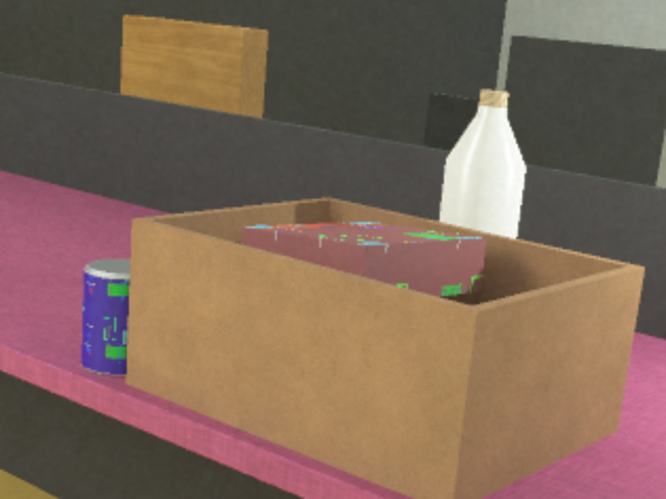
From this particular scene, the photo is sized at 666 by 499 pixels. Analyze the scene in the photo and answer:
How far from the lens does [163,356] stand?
1123 mm

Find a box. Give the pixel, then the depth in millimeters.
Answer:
[381, 252], 1038 millimeters

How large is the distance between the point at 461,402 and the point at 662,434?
0.347 metres

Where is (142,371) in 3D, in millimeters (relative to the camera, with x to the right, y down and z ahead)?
(-190, 121, 1146)

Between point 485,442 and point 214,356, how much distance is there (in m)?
0.280

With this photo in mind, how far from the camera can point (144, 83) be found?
2.787m

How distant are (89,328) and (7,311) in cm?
25.2

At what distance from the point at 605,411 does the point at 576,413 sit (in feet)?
0.215

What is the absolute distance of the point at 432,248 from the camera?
1101mm

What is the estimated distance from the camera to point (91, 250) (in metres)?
1.747

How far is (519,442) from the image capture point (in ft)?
3.237

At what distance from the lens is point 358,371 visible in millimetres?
967

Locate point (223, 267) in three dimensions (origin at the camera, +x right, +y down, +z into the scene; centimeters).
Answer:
(-10.1, 1.7, 105.7)

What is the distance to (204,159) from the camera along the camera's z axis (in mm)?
2025

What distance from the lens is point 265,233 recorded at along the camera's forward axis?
109.4cm
